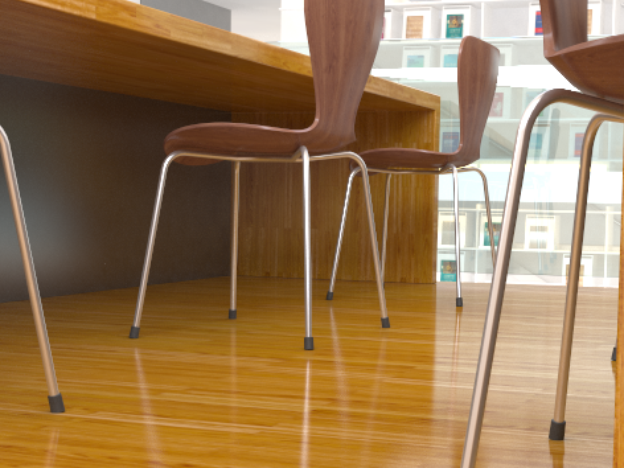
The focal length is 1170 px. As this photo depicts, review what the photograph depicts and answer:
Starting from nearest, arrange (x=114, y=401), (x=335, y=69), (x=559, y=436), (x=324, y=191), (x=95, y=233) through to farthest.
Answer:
(x=559, y=436), (x=114, y=401), (x=335, y=69), (x=95, y=233), (x=324, y=191)

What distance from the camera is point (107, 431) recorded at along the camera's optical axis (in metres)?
1.34

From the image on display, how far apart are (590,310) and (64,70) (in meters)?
1.41

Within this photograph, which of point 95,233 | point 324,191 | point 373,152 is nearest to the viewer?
point 373,152

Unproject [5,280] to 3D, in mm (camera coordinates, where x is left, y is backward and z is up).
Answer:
(753, -2936, -117)

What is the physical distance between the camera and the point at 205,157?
7.95 feet

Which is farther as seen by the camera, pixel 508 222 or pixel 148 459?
pixel 148 459

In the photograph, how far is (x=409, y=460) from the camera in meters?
1.20

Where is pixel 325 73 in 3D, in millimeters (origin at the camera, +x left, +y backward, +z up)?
(-27, -2187, 296)

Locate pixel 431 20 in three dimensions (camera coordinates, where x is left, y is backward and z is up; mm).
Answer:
(-1020, -10021, 1812)

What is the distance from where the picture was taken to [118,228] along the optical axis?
3.40 m

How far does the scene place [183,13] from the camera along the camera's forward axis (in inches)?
482

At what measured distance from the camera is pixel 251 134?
7.07 ft

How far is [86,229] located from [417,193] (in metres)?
1.10

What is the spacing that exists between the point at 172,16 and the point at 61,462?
1.21m

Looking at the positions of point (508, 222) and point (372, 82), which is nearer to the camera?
point (508, 222)

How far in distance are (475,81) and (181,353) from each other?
138cm

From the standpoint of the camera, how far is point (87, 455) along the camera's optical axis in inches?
48.0

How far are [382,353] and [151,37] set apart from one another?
717 mm

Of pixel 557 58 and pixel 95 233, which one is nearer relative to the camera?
pixel 557 58

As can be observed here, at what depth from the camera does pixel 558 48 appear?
1017mm

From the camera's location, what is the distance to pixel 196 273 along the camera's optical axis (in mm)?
3826

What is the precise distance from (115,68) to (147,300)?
0.63 metres
